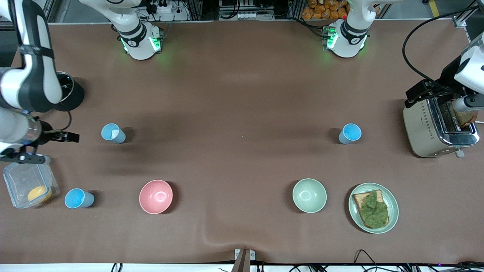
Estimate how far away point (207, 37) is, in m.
1.309
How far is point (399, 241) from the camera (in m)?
0.962
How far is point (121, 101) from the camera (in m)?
1.197
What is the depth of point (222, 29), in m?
1.319
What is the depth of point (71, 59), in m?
1.285
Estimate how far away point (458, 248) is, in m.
0.942
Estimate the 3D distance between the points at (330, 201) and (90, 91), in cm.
123.3
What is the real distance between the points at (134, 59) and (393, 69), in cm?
132.6
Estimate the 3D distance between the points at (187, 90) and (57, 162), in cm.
66.4
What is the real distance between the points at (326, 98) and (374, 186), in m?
0.444
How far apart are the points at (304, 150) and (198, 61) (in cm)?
69.2
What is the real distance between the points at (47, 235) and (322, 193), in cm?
112.2
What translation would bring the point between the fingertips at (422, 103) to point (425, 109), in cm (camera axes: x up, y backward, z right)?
1.8, -32.9, 25.0
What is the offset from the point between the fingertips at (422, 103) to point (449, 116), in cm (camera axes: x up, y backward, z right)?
-1.3, -29.8, 32.0
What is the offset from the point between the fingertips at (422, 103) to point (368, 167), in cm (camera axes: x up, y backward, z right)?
-22.4, -40.3, 6.1
